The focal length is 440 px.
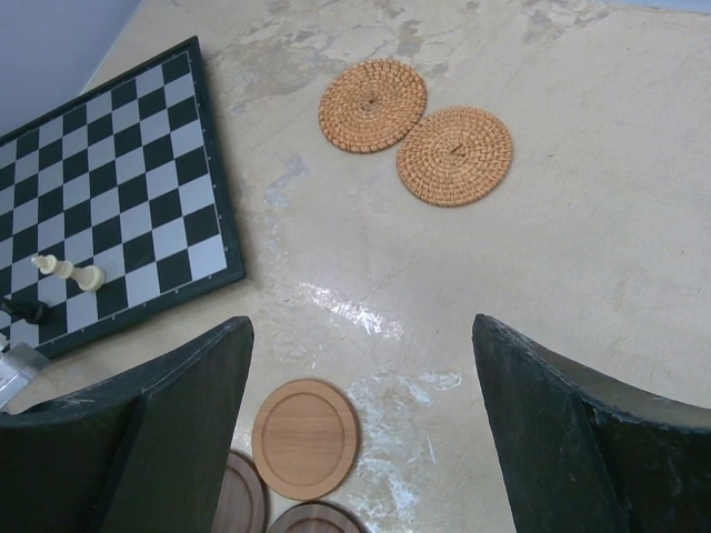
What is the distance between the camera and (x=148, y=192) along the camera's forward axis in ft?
1.461

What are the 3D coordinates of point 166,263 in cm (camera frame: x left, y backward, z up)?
(18.7, -41.1, 0.9)

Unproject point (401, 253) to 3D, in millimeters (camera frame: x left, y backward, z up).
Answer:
(-32, -373, 17)

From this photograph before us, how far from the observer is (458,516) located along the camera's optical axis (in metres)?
0.301

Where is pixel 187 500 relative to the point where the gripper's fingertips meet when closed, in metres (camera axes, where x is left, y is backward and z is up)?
(0.038, 0.053, -0.033)

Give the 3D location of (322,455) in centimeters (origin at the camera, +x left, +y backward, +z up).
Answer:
(3.2, -33.2, -13.9)

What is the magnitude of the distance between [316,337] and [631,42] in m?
0.373

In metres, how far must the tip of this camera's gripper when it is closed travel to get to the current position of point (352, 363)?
0.213

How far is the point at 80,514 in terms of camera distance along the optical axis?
65mm

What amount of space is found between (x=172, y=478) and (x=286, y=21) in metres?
0.531

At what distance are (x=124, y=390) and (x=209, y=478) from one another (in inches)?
1.60

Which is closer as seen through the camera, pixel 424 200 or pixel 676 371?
pixel 676 371

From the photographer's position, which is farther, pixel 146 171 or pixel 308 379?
pixel 146 171

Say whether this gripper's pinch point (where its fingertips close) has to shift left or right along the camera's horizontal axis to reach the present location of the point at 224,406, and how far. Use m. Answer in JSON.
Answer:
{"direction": "left", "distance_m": 0.037}

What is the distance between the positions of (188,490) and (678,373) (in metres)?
0.318

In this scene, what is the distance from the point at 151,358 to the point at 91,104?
0.327 metres

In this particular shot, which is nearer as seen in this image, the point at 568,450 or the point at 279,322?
the point at 568,450

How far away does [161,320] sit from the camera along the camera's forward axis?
0.418 metres

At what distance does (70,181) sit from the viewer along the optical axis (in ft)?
1.588

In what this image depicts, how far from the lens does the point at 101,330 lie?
409mm

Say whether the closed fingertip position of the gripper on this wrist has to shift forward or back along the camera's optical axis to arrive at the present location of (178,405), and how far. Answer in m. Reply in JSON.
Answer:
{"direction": "back", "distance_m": 0.058}

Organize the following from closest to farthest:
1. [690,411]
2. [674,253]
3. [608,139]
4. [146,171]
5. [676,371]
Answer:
[690,411], [676,371], [674,253], [608,139], [146,171]

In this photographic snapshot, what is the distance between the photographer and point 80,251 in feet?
1.463

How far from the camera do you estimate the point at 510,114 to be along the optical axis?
385mm

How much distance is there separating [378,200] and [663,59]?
10.49 inches

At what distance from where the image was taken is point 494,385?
0.406 ft

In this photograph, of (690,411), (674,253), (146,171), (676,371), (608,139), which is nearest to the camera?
(690,411)
